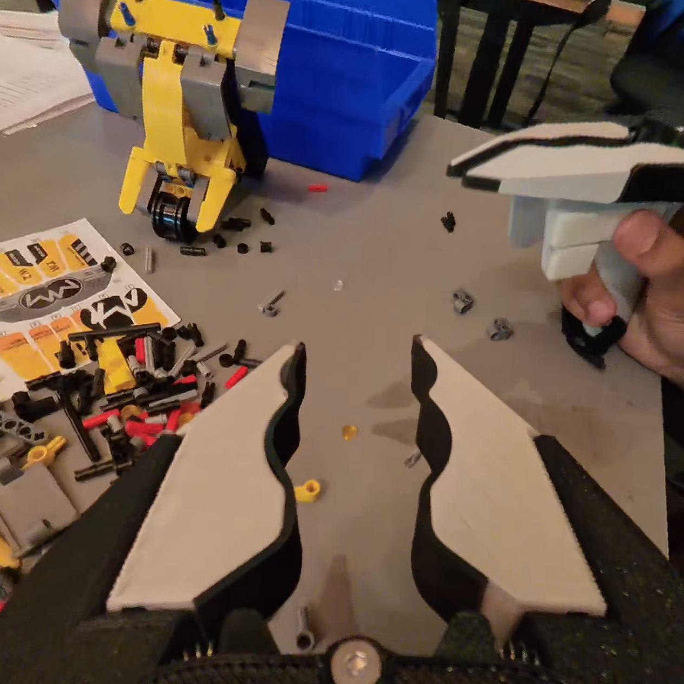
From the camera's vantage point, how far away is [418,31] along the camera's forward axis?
1.598 ft

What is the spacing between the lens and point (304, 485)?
19.5cm

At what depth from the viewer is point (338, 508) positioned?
195mm

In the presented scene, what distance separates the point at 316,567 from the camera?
17.7cm

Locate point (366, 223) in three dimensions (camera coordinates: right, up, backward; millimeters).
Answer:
(22, 94, -367)

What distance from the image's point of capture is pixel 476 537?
0.068m

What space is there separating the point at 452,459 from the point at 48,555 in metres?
0.071

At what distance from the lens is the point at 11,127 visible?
0.411 m

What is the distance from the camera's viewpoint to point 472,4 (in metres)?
1.385

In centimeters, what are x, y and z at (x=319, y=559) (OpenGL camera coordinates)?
(-0.9, -9.5, -17.9)

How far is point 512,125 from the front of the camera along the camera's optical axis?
256.0 centimetres

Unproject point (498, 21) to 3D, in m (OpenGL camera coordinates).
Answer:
(0.476, 0.942, -1.397)

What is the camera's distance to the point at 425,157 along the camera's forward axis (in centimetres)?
46.1
